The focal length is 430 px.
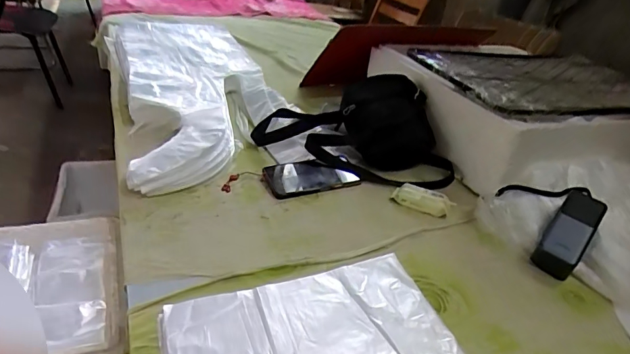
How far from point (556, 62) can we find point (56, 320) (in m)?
1.081

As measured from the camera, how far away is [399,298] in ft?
1.769

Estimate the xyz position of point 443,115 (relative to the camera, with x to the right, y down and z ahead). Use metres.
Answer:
(0.231, -0.110, 0.779)

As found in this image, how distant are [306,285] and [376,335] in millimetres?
105

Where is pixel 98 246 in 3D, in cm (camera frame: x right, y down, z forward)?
(-32.8, 10.5, 65.5)

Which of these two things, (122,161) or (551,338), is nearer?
(551,338)

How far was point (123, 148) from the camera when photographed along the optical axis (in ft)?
2.722

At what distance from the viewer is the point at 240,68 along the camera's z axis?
1122 millimetres

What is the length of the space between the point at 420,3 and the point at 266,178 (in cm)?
164.7

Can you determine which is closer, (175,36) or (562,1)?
(175,36)

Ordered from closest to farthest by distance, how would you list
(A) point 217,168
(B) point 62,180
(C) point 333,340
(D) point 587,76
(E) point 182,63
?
(C) point 333,340, (A) point 217,168, (D) point 587,76, (E) point 182,63, (B) point 62,180

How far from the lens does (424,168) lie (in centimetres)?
82.9

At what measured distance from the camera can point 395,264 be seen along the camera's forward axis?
1.926ft

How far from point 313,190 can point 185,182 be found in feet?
0.688

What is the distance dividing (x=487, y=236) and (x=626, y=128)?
356 millimetres

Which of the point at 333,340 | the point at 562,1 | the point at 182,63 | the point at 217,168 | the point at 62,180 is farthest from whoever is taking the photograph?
the point at 562,1

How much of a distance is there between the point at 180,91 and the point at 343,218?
490mm

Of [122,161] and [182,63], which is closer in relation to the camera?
[122,161]

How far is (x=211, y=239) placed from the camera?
61.2 cm

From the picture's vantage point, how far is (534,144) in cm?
68.1

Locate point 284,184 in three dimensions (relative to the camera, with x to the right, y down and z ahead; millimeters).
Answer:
(-51, 13, 731)

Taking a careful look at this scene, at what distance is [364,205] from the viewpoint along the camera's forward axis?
71.2 centimetres

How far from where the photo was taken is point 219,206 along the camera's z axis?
67.8 cm
